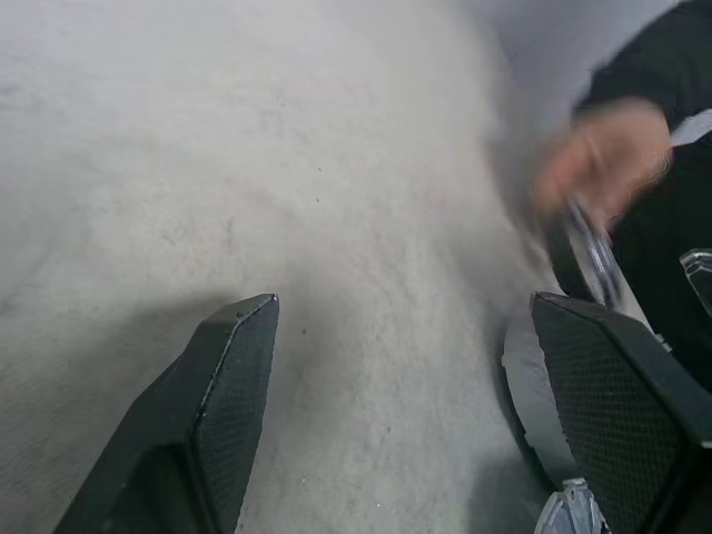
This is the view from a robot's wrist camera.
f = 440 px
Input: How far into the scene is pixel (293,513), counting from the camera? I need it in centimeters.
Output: Around 9.4 centimeters
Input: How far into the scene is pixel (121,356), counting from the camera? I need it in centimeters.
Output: Around 8.6 centimeters
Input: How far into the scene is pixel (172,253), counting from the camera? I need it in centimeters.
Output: Around 10.3 centimeters
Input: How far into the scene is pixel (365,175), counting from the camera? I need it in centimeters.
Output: Around 18.4 centimeters
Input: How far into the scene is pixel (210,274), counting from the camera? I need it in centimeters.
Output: Around 10.8 centimeters
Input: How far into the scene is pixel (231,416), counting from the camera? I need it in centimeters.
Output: Around 6.9 centimeters
